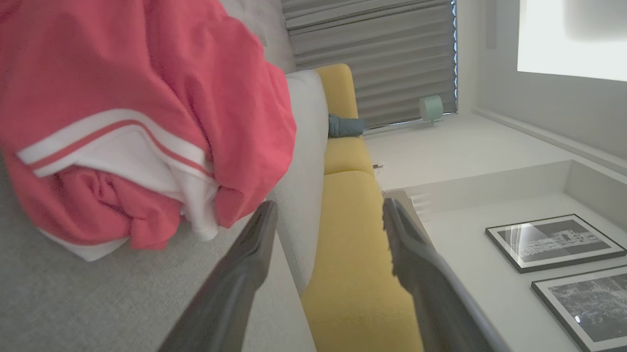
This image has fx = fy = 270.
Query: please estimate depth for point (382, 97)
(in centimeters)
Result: The camera is 364.1 centimeters from point (382, 97).
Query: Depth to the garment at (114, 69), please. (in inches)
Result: The depth is 4.9 inches.
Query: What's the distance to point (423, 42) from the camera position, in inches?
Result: Roughly 132.2 inches.
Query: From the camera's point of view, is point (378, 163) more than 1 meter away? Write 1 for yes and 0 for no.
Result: 1
